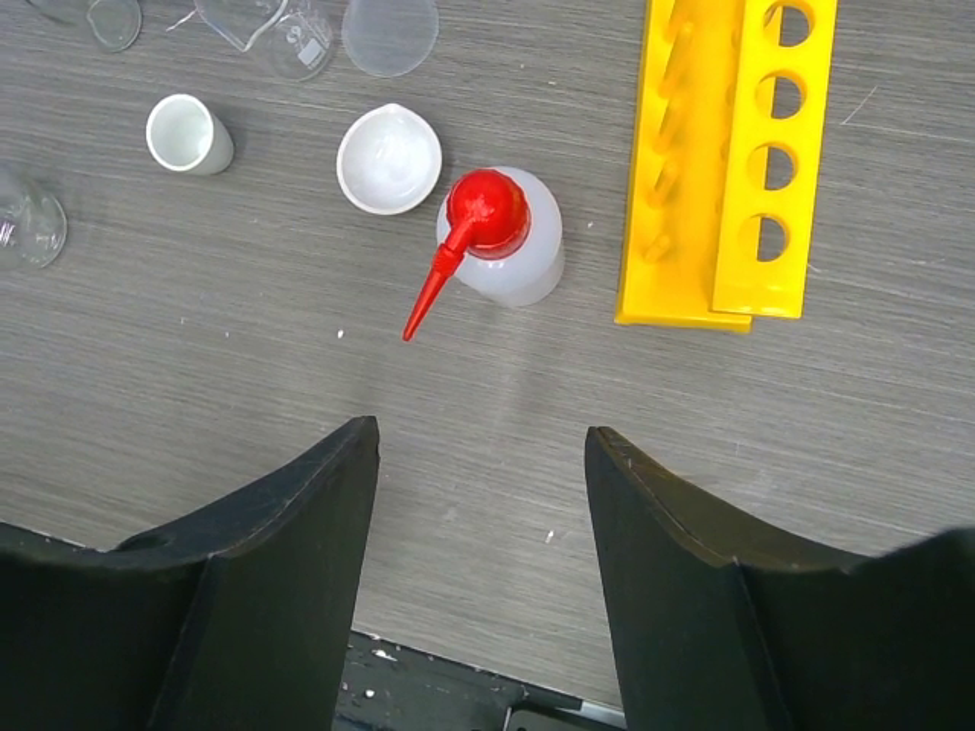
A hand reaching in from which edge of the photo is more likely to knock the yellow holed rack located at <716, 57>, right or left?
right

With col = 1 - int(2 * x / width), which index would the yellow holed rack located at <716, 57> get, column 0 or column 1?
column 0

